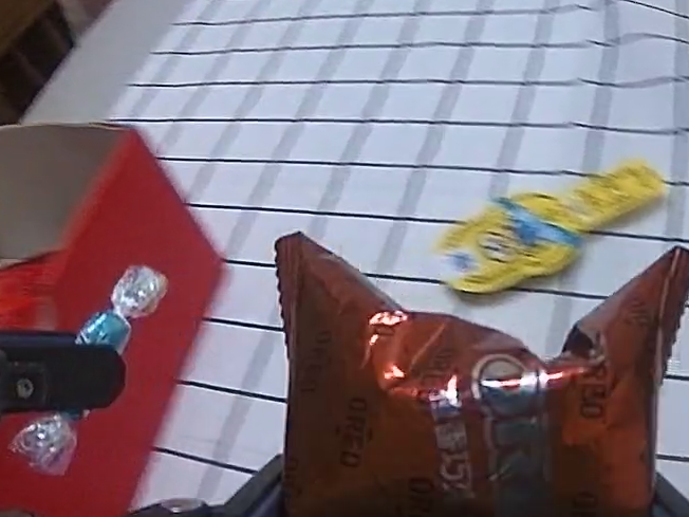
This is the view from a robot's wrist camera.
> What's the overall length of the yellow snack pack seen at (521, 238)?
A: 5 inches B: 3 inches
A: 5 inches
